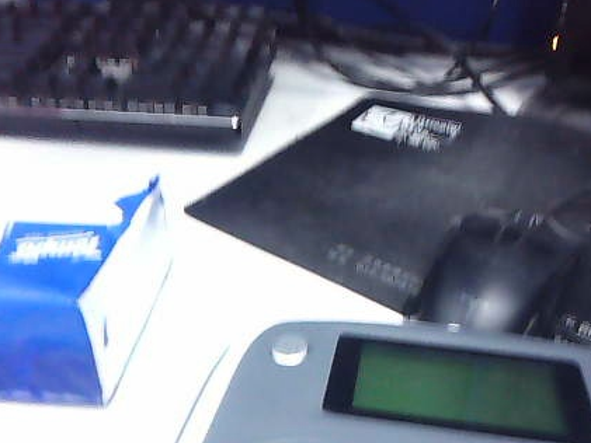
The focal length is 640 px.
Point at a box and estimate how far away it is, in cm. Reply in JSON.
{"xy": [37, 320], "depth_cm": 22.6}
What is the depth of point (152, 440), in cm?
24.7
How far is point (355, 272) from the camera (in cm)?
32.8
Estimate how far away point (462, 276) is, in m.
0.281
